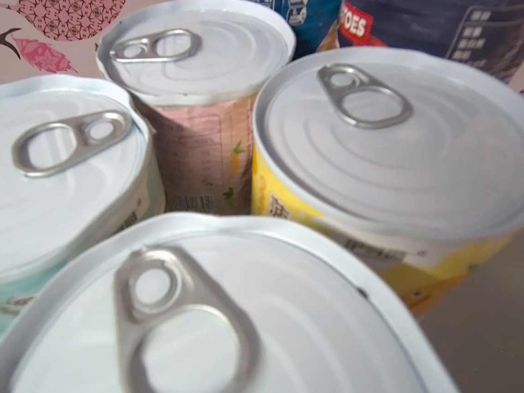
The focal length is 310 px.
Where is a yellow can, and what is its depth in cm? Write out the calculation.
Position in the image: (405, 155)
Edge pixels: (270, 80), (514, 233)
Size in the image = sqrt((514 - 270)**2 + (233 - 80)**2) = 288 px
Real size ~ 7.1 cm
Distance from the camera = focal length * real size / size in the image = 310 * 7.1 / 288 = 7.6 cm
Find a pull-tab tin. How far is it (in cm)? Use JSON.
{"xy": [89, 142], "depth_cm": 8.8}
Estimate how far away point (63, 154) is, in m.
0.085
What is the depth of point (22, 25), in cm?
39.8
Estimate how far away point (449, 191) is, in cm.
7.1
